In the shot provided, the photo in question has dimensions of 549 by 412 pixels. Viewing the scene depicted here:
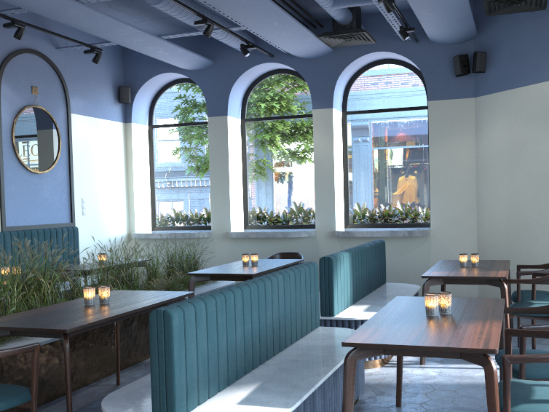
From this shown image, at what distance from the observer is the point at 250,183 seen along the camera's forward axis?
32.4ft

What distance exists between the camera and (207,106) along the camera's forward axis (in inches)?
377

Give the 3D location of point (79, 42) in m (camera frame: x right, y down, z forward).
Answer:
(-2.43, -2.04, 8.24)

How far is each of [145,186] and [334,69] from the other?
11.8ft

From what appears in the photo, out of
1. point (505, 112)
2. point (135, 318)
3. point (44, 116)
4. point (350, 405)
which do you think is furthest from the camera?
point (44, 116)

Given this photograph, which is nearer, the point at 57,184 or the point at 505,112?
the point at 505,112

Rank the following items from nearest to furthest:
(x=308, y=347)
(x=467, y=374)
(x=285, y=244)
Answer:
(x=308, y=347) → (x=467, y=374) → (x=285, y=244)

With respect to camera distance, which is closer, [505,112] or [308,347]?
[308,347]

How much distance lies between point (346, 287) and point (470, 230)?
322 centimetres

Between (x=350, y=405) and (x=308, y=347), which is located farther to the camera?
(x=308, y=347)

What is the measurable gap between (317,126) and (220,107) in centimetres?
151

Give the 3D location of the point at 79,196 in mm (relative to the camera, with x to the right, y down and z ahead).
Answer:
(-2669, -132, 9003)

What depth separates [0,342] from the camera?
463 centimetres

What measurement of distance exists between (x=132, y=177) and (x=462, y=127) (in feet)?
16.3

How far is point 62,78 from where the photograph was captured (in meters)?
8.72

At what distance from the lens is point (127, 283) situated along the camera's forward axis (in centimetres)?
645

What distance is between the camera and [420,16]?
7.15 metres

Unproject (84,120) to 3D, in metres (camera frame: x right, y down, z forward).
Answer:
(-2.64, -1.19, 9.15)

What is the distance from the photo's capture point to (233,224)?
955 cm

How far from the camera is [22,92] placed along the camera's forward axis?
806 cm

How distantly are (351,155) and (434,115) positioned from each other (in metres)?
1.42

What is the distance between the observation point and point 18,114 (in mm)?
7943

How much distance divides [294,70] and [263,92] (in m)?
0.59
